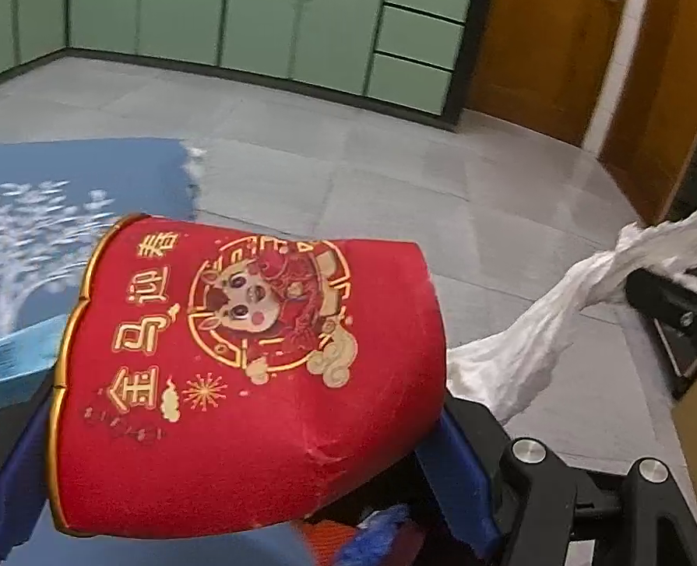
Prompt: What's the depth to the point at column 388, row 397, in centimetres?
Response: 9.0 cm

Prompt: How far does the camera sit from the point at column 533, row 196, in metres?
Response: 1.819 m

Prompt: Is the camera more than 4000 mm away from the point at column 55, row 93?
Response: no

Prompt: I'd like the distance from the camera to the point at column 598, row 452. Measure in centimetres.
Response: 90.5 cm

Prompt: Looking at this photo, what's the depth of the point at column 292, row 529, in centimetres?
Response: 20.0 cm

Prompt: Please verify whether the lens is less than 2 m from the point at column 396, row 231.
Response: yes

